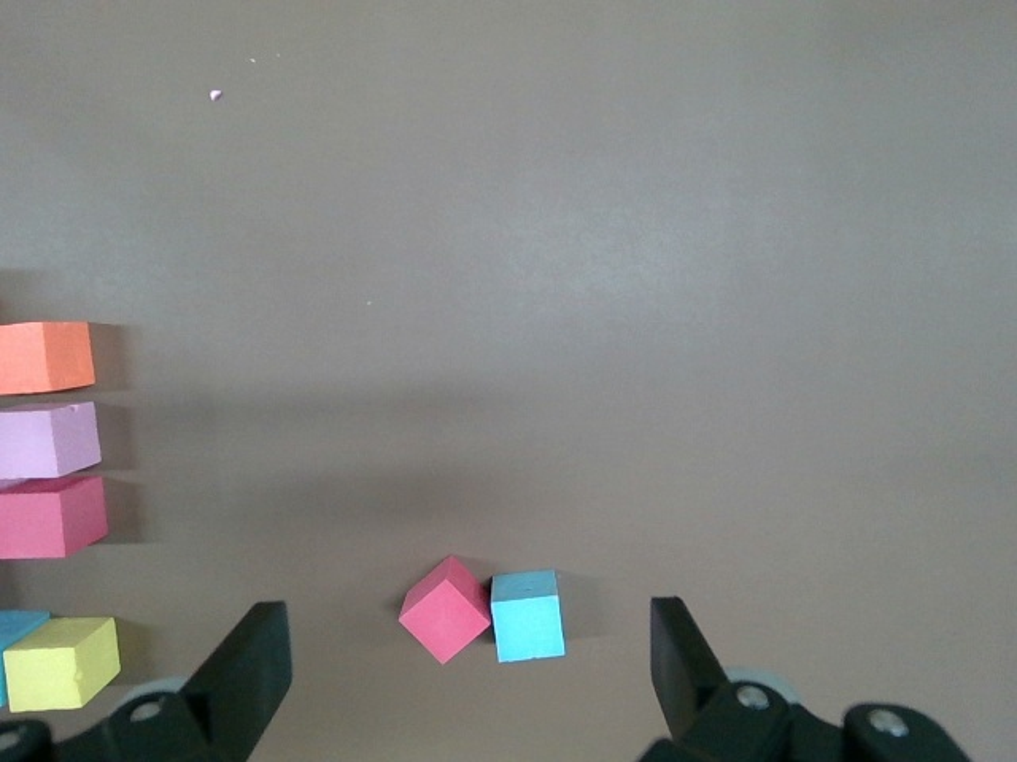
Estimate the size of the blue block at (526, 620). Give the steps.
Real size ≈ 7.8 cm
Endpoints: (521, 572), (531, 657)
Apparent size = √((531 - 521)² + (657 - 572)²) = 86 px
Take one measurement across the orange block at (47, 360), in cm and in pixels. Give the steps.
Real size ≈ 5.8 cm
Endpoints: (47, 323), (47, 391)
Apparent size = 391 - 323 = 68 px
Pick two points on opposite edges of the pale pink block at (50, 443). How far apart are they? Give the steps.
Real size ≈ 6.3 cm
Endpoints: (49, 403), (51, 476)
Apparent size = √((51 - 49)² + (476 - 403)²) = 73 px
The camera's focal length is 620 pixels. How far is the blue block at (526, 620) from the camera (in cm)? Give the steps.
Depth = focal length × real size / apparent size = 620 × 7.8 / 86 = 56.2 cm
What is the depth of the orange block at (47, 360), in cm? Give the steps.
Depth = focal length × real size / apparent size = 620 × 5.8 / 68 = 52.9 cm
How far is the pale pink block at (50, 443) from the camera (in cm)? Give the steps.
Depth = focal length × real size / apparent size = 620 × 6.3 / 73 = 53.5 cm
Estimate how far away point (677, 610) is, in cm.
14.0
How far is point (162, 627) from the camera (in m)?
0.61
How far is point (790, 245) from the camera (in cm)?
57.1
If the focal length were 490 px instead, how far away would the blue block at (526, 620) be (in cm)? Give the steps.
Depth = focal length × real size / apparent size = 490 × 7.8 / 86 = 44.4 cm
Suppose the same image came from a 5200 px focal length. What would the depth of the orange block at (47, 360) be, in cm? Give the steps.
Depth = focal length × real size / apparent size = 5200 × 5.8 / 68 = 443.5 cm
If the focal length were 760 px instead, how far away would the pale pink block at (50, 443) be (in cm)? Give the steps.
Depth = focal length × real size / apparent size = 760 × 6.3 / 73 = 65.6 cm
